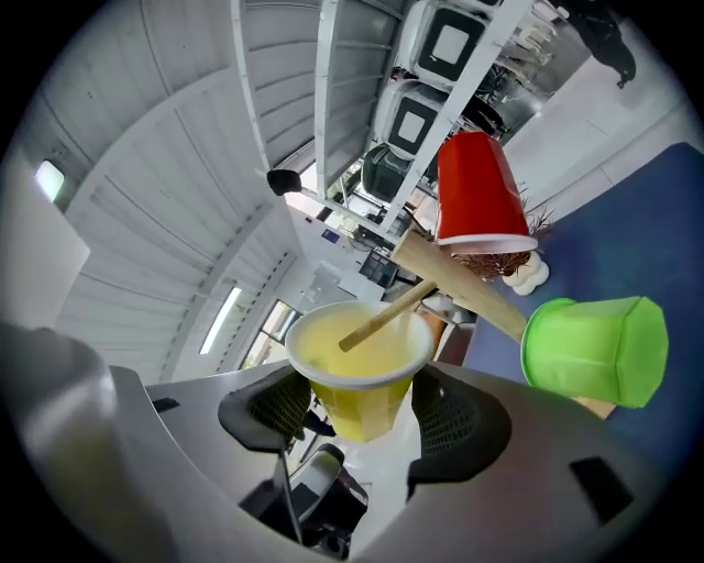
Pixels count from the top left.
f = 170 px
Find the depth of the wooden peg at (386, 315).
95mm
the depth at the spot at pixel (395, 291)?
3193mm
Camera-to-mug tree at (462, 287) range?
90mm
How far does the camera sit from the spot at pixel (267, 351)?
3584mm
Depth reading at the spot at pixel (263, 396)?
49mm
